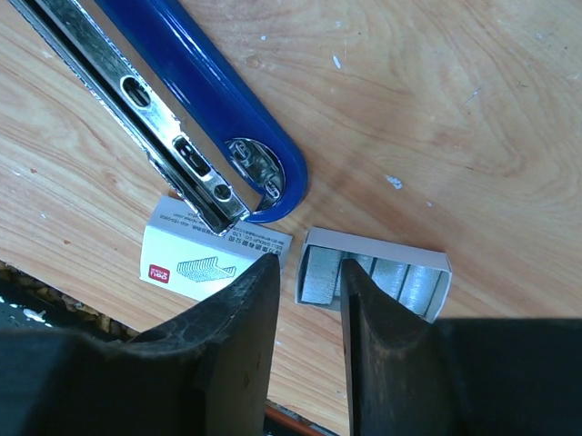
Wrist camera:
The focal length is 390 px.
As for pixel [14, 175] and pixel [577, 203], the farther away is pixel [14, 175].
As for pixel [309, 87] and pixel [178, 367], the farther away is pixel [309, 87].
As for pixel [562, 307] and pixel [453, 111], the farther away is pixel [562, 307].
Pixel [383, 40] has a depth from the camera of 4.7 in.
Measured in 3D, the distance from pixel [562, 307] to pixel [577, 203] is 1.9 in.
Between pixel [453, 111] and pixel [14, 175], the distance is 6.9 in.
